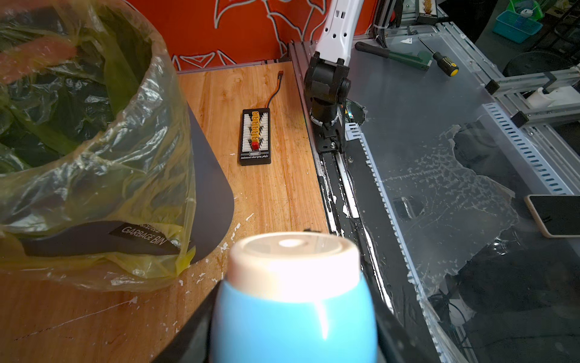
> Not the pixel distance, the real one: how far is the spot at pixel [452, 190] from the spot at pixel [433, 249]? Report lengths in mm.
131 mm
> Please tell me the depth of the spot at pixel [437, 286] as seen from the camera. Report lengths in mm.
337 mm
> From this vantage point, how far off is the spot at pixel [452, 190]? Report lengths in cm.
41.5 cm
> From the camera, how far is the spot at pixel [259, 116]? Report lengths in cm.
49.2 cm
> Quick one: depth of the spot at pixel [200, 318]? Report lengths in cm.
6.4 cm
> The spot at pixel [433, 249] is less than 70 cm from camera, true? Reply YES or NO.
YES
